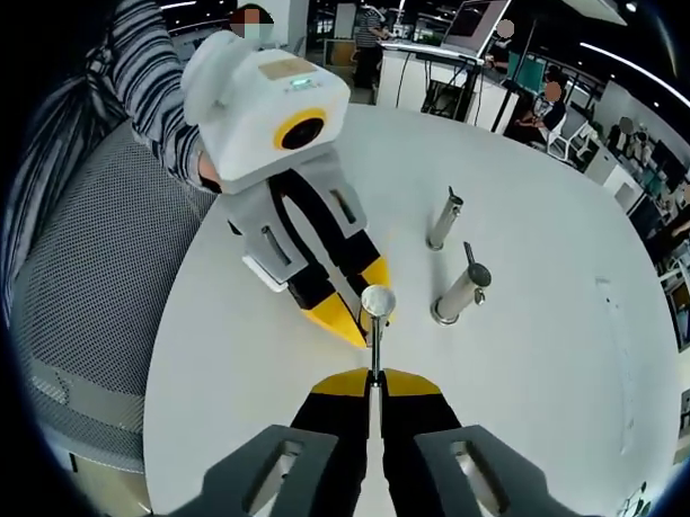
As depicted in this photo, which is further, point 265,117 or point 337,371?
point 337,371

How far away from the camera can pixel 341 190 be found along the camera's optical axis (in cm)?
15.5

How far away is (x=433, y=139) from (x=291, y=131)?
38.4 cm

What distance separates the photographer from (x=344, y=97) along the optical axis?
3.66 inches

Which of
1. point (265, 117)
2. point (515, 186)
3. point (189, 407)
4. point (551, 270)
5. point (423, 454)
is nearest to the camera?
point (423, 454)

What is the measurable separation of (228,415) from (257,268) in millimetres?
119

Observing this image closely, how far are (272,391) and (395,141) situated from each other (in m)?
0.39

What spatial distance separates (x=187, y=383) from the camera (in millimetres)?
145

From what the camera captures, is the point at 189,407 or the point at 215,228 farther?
the point at 215,228

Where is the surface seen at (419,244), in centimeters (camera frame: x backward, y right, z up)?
(-23.4, 7.6, 1.4)

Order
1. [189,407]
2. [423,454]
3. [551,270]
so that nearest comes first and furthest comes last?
[423,454]
[189,407]
[551,270]

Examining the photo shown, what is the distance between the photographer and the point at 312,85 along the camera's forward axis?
80 millimetres

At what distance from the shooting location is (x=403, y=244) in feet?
0.77

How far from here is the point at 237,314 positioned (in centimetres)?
18.5

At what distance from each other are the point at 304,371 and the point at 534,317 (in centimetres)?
23.2

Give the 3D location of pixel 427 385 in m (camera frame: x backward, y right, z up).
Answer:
(-0.081, 0.032, -0.051)

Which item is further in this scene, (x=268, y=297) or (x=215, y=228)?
(x=215, y=228)

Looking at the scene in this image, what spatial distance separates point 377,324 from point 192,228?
0.844 ft

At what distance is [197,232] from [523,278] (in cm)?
37.5

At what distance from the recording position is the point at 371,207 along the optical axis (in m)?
0.26

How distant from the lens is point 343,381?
9.2cm

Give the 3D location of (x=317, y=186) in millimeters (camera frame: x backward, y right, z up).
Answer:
(-148, -18, 46)

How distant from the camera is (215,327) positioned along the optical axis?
6.95 inches
